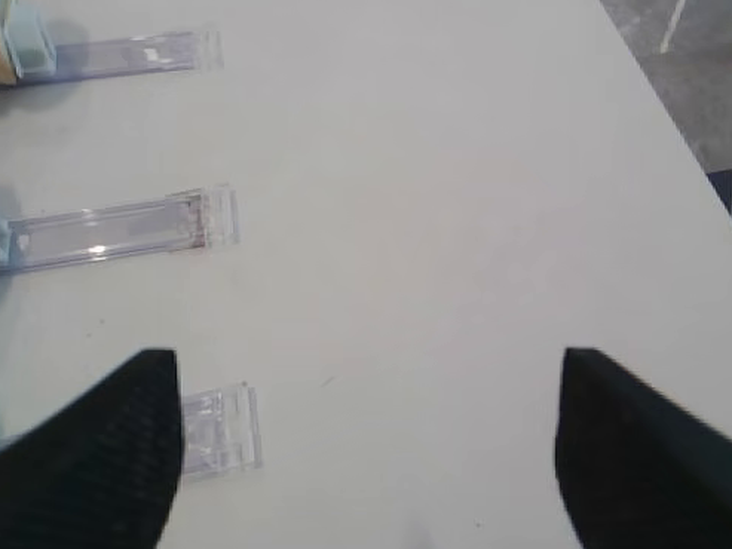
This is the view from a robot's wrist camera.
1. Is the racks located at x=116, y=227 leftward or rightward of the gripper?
Relative to the end effector, the racks located at x=116, y=227 falls on the left.
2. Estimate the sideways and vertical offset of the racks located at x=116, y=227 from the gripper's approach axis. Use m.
The in-plane displacement from the gripper axis to the racks located at x=116, y=227 amounts to 0.138 m to the left and 0.070 m down.
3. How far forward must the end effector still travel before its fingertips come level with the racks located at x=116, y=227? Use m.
The axial distance from the jaws to the racks located at x=116, y=227 is 0.272 m.
